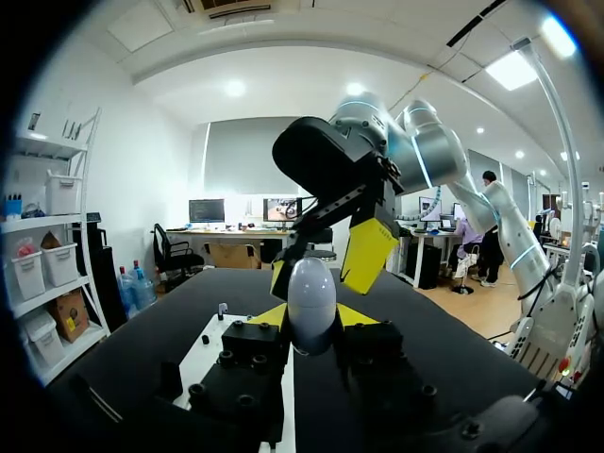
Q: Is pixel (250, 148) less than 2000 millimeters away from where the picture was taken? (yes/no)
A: No
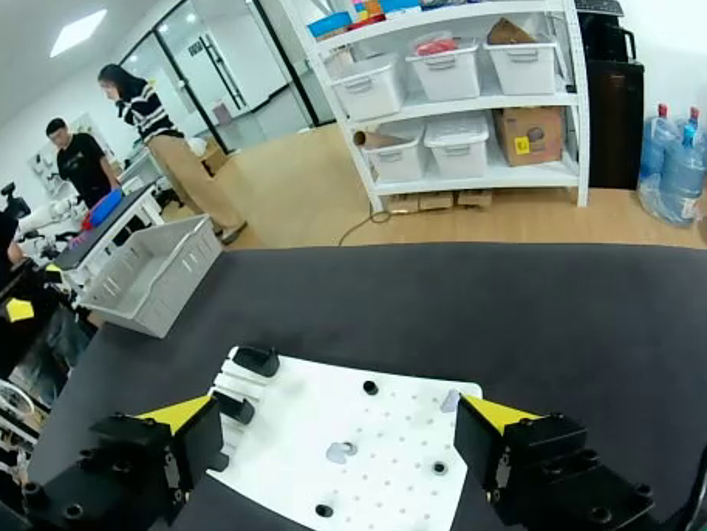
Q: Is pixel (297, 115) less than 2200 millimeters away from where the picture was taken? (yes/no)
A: No
